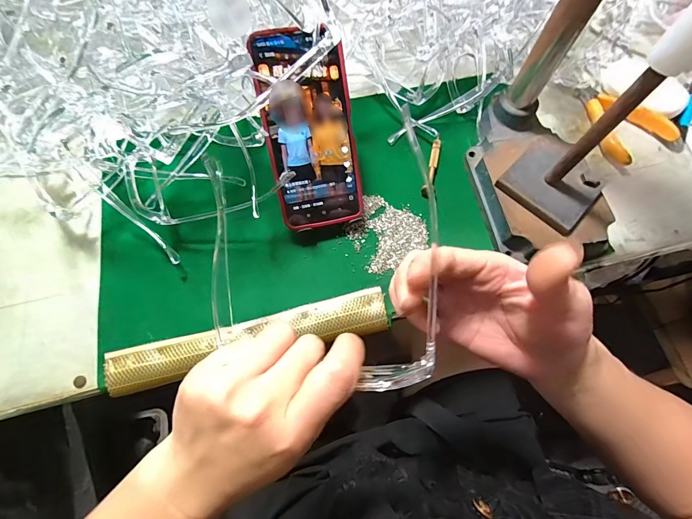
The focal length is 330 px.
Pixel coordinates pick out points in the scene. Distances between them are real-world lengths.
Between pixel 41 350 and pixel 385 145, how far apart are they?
0.399 meters

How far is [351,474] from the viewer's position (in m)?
0.387

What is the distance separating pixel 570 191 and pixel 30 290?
53.8 cm

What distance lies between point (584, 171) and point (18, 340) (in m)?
0.558

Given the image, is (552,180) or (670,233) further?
(670,233)

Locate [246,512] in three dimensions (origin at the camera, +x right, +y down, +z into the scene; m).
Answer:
(-0.126, 0.322, 0.423)

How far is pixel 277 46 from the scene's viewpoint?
280 mm

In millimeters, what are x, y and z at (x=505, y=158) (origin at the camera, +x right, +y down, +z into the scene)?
(164, -104, 342)

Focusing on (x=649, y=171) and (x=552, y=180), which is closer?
(x=552, y=180)

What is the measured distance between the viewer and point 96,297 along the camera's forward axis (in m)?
0.323

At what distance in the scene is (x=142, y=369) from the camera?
296 mm

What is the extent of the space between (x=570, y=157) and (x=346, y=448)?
1.370ft

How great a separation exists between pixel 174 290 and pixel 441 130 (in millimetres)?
348

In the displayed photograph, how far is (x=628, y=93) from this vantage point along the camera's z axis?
9.21 inches

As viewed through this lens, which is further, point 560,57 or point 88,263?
point 88,263

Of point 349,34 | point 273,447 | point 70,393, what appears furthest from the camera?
point 349,34

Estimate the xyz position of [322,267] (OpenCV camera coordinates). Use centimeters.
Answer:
(-2.4, 0.8, 33.7)

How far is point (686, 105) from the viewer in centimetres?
39.8

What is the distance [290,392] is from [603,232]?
33.1 cm

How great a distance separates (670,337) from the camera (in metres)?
0.638

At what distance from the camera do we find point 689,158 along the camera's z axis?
1.283ft

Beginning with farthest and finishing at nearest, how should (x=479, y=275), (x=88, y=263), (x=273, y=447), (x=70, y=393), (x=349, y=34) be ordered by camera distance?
(x=349, y=34), (x=88, y=263), (x=70, y=393), (x=479, y=275), (x=273, y=447)

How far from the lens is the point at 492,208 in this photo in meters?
0.345
